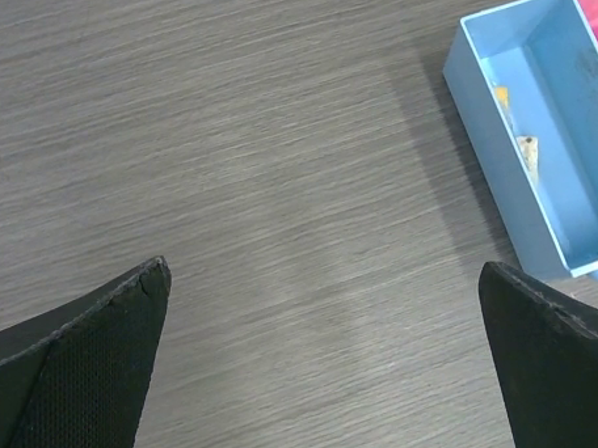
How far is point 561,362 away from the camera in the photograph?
0.096 metres

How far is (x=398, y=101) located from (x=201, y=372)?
230 mm

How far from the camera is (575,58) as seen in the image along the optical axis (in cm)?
31.5

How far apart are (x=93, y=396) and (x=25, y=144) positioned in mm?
319

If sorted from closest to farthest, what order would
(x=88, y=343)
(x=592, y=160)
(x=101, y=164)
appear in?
(x=88, y=343) → (x=592, y=160) → (x=101, y=164)

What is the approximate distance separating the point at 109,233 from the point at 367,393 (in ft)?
0.663

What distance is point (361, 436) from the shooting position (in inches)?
12.94

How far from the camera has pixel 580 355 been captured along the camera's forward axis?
89 mm

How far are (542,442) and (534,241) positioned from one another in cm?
22.1

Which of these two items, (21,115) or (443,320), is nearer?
(443,320)

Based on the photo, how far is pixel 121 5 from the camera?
0.390m

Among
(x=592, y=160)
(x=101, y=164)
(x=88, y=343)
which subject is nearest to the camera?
(x=88, y=343)

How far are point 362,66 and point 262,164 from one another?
4.11 inches

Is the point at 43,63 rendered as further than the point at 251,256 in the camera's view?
Yes

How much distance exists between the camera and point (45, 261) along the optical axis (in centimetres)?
35.7

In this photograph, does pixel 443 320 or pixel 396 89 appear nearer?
pixel 443 320

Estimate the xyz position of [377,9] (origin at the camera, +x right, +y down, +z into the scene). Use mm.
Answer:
(59, -163, 382)

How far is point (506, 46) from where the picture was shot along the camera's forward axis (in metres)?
0.360

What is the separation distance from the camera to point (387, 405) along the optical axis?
33.1 cm

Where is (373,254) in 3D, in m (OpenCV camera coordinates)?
(0.051, 0.021, 0.349)

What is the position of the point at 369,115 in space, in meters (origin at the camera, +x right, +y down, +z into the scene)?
(0.051, -0.078, 0.367)

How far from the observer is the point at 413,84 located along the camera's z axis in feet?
1.213

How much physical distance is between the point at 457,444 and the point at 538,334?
252mm
